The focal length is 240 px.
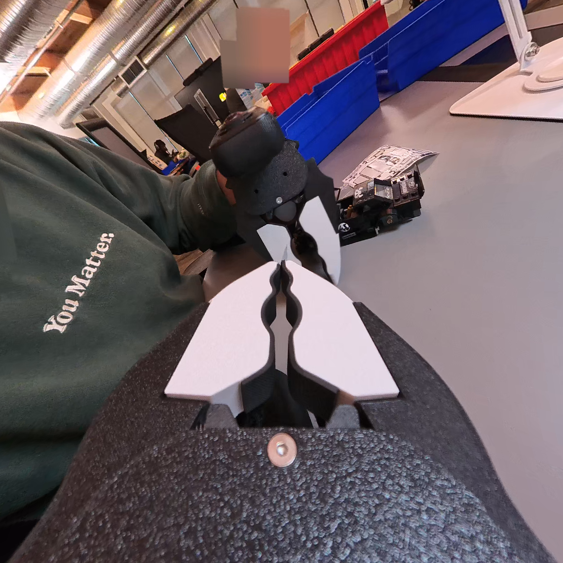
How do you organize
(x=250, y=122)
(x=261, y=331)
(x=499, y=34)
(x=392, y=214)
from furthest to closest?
(x=499, y=34)
(x=392, y=214)
(x=250, y=122)
(x=261, y=331)

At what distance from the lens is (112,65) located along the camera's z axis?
4834 mm

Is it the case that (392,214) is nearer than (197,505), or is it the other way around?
(197,505)

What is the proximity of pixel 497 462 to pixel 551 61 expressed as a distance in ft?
1.568

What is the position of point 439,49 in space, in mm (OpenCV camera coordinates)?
(346, -508, 524)

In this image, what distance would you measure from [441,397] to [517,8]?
0.501 metres

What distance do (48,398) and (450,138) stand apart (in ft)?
1.754

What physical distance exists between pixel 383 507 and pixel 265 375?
0.123ft

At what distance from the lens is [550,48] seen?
0.333 metres

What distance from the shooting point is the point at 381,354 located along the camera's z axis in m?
0.075

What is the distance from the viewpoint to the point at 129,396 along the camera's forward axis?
0.064 metres

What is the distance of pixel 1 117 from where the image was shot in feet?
14.223

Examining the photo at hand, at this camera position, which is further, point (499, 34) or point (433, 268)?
point (499, 34)

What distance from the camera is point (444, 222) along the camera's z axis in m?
0.238

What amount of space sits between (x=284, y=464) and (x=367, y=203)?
26.8 cm

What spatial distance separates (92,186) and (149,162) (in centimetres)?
71.8

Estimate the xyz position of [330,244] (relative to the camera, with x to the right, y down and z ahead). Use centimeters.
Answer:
(4.8, -3.6, 23.6)

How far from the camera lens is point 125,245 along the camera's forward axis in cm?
32.5

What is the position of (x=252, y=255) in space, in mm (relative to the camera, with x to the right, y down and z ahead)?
(-48, -46, 419)

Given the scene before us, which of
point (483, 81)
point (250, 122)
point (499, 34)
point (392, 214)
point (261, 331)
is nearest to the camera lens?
point (261, 331)

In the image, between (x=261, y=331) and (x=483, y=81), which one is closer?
(x=261, y=331)

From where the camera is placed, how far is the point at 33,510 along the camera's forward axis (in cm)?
21.0

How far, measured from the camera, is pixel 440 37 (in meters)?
0.510
